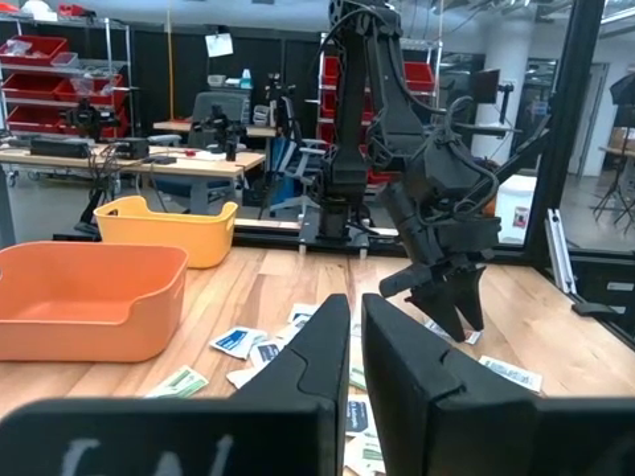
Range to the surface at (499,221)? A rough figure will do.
approx. 48 cm
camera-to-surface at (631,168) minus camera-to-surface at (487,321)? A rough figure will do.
approx. 410 cm
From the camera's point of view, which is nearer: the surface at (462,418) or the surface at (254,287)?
the surface at (462,418)
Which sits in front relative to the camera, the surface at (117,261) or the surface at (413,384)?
the surface at (413,384)
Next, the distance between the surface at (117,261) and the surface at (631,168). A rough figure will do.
approx. 560 cm
